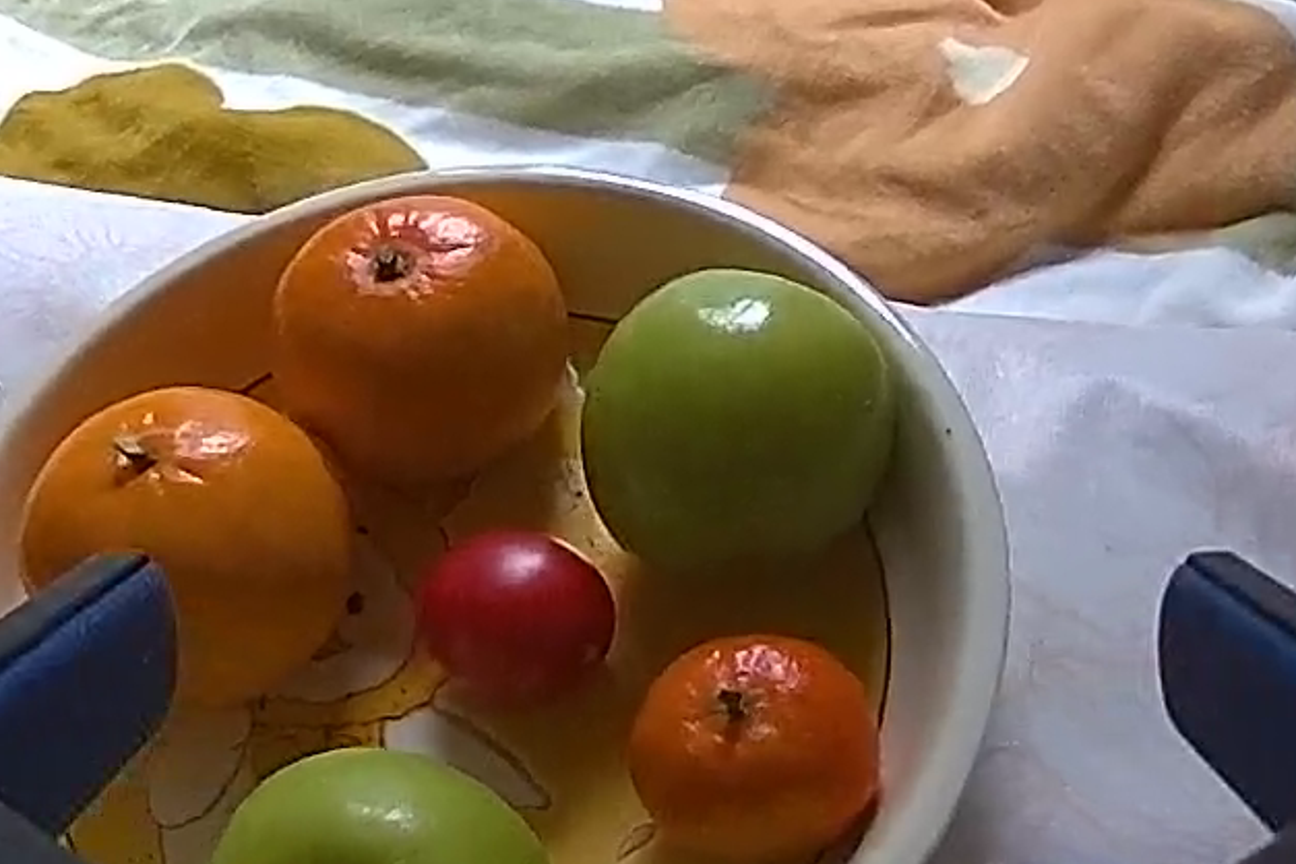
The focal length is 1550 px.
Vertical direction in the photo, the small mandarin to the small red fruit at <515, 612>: up.
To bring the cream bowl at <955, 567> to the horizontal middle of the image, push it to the left.
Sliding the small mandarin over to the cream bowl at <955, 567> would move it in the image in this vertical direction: up.
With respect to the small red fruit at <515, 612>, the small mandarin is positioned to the right in the frame.
